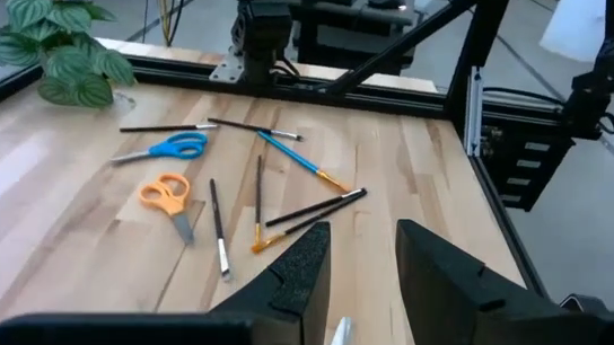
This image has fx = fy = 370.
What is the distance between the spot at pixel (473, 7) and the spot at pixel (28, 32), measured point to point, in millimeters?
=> About 662 millimeters.
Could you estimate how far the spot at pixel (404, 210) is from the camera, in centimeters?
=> Estimated at 45.6 centimeters.
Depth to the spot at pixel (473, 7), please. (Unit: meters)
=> Its depth is about 0.562 meters.
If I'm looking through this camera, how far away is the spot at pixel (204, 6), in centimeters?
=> I'd estimate 379.5 centimeters.
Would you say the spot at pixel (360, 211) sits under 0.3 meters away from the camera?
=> no
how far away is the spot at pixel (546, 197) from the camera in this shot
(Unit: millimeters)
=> The depth is 1866 millimeters.
